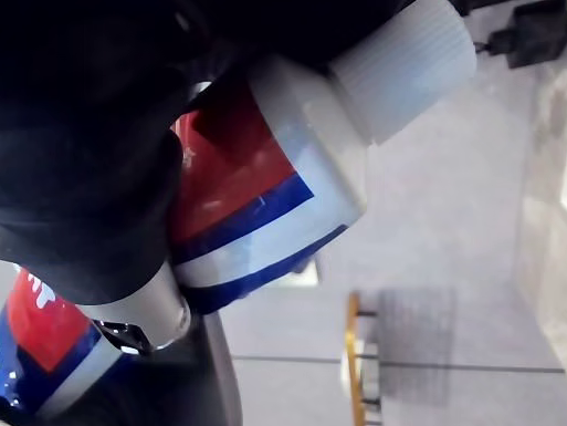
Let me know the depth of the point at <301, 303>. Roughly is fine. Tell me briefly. From the viewpoint of this photo, the point at <301, 303> is 73 cm away.
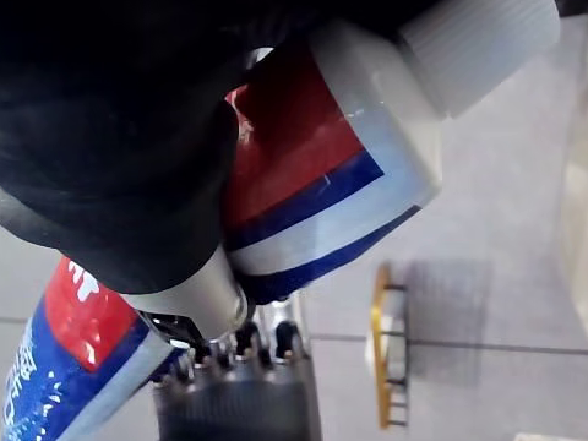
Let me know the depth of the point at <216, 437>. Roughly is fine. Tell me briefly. From the viewpoint of this photo, the point at <216, 437> is 20 cm away.
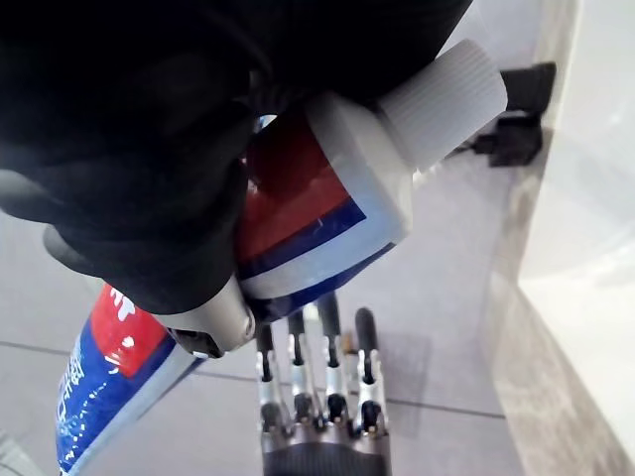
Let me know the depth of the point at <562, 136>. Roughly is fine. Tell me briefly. From the viewpoint of this photo, the point at <562, 136> is 31 cm away.
